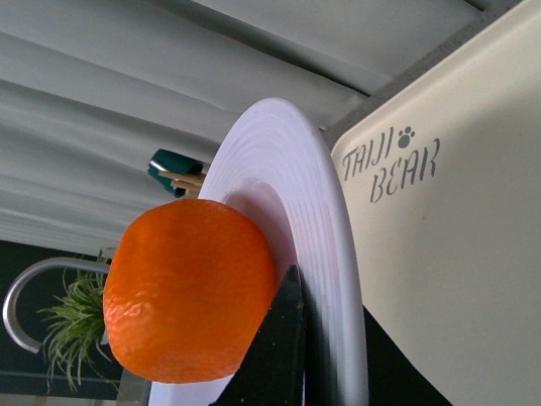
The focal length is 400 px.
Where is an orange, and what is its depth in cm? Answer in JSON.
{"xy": [190, 288], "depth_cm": 12.0}
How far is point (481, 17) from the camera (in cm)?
27.7
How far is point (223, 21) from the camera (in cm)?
35.9
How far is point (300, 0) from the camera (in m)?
0.289
